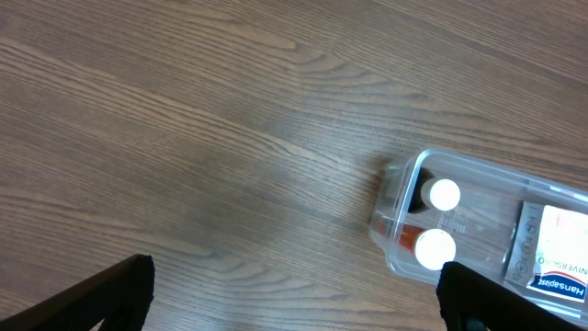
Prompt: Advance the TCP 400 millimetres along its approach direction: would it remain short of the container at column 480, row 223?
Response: no

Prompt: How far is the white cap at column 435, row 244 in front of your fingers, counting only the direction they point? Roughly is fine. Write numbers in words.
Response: one hundred forty-three millimetres

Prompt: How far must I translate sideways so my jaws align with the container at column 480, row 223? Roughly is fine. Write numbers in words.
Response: right by two hundred fifty-two millimetres

